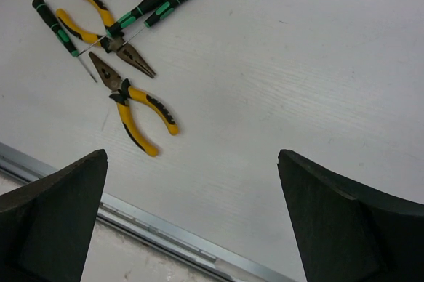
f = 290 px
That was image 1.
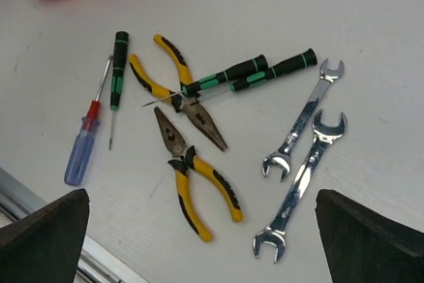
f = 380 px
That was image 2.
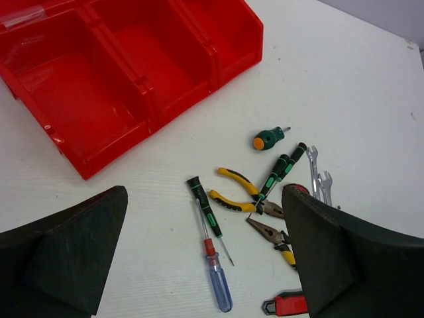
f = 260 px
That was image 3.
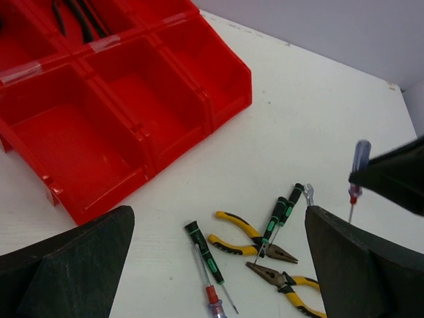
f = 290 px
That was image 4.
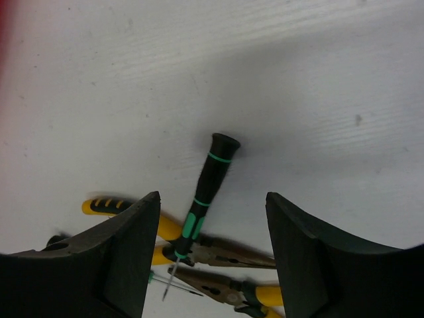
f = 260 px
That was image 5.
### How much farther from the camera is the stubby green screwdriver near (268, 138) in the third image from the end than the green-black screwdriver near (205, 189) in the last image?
25.6 cm

